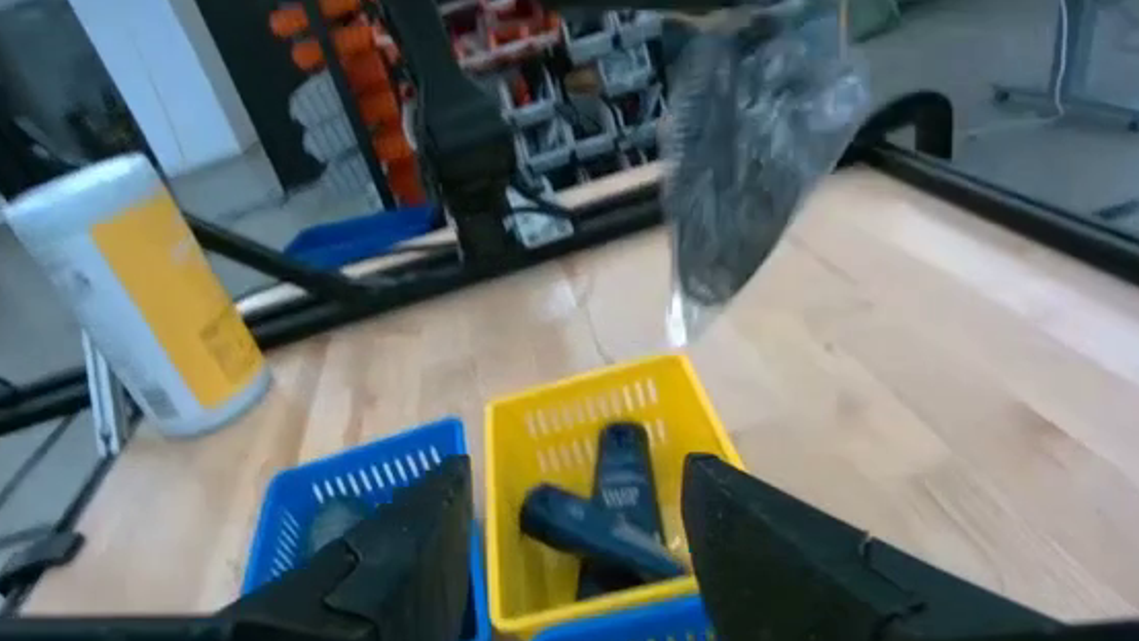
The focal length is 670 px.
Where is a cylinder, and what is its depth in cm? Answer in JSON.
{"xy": [99, 227], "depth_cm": 46.7}
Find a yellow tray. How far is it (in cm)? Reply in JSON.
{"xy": [545, 422], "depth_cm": 37.3}
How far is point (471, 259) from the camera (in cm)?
64.1
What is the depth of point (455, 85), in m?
0.570
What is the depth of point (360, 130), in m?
2.522
